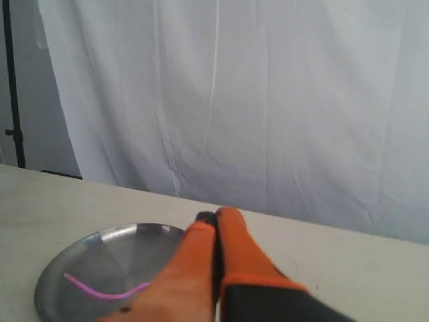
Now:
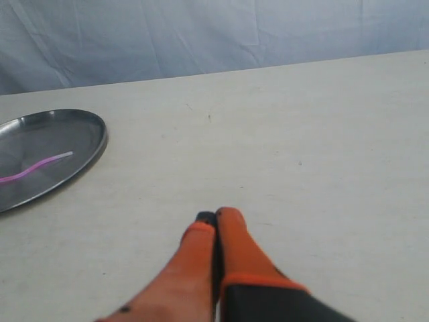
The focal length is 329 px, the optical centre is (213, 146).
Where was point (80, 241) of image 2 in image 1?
out of view
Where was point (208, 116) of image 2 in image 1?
[315, 286]
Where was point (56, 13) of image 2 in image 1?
[190, 130]
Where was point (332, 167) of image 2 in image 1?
out of view
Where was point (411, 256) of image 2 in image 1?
out of view
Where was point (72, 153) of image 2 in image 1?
hidden
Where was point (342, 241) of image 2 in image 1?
out of view
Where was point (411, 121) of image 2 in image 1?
out of view
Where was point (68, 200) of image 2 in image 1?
out of view
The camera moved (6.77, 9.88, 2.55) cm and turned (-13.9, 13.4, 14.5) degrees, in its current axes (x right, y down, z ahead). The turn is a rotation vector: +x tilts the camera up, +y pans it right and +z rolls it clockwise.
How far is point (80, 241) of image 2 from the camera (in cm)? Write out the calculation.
In image 1: out of view, so can't triangulate
Estimated depth ≈ 34.9 cm
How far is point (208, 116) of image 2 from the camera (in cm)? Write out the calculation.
In image 1: (315, 286)
Lens distortion: small
Corrected for the turn = (315, 286) rotated by (13.9, -13.4, -14.5) degrees = (250, 178)
Parallax in y = 178 - 116 = 62 px
Pixels from centre = 178 - 146 = 32 px
Depth = (focal length · move down - pixels from centre · move ahead) / parallax = (329 · 9.88 - 32 · 2.55) / 62 = (3250.52 - 81.6) / 62 = 3168.92 / 62 = 51.1 cm
